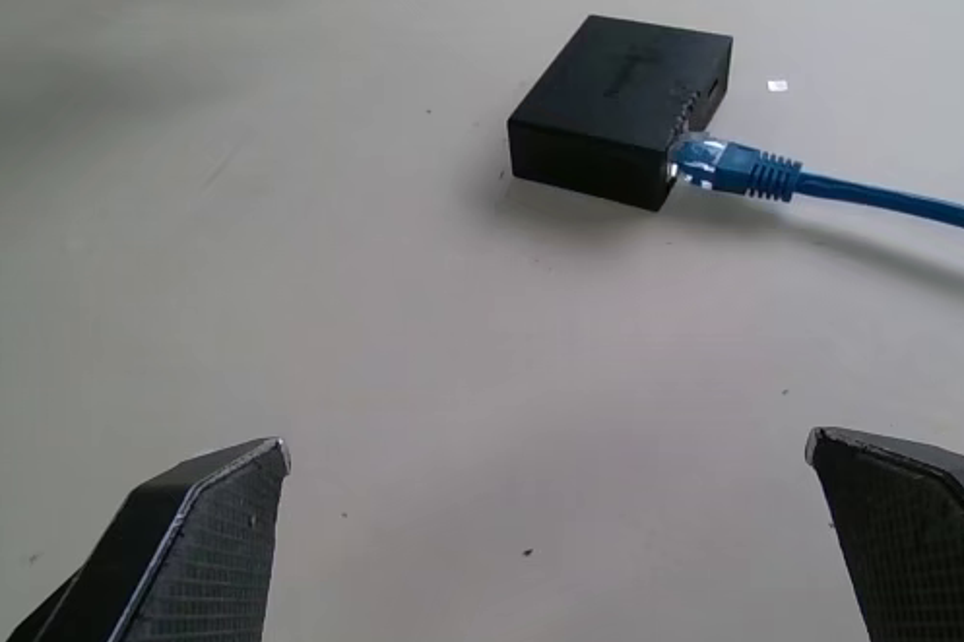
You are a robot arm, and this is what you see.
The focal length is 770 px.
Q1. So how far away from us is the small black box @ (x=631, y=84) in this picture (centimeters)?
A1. 21.1

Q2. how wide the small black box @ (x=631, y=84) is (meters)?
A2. 0.049

